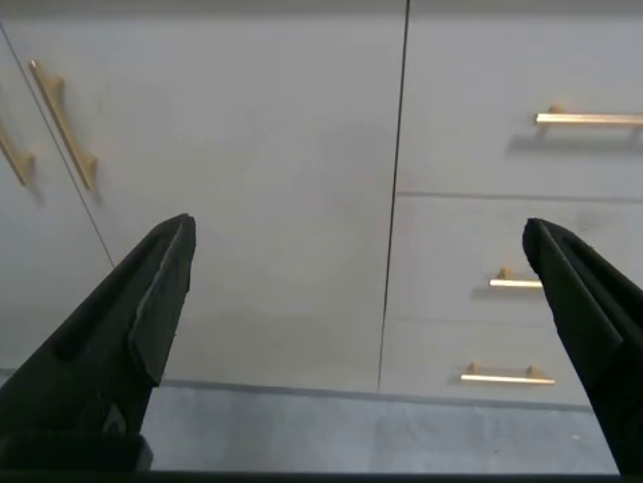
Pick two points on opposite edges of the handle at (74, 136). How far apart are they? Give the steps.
Actual span ≈ 13.7 cm
Endpoints: (46, 73), (96, 184)
Apparent span = √((96 - 46)² + (184 - 73)²) = 122 px
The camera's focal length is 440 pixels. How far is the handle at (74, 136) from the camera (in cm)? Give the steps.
Depth = focal length · actual span / apparent span = 440 · 13.7 / 122 = 49.4 cm
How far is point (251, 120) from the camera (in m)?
0.461
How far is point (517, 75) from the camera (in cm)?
40.9
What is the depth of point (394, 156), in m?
0.476
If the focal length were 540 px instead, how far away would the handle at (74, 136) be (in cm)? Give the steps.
Depth = focal length · actual span / apparent span = 540 · 13.7 / 122 = 60.6 cm
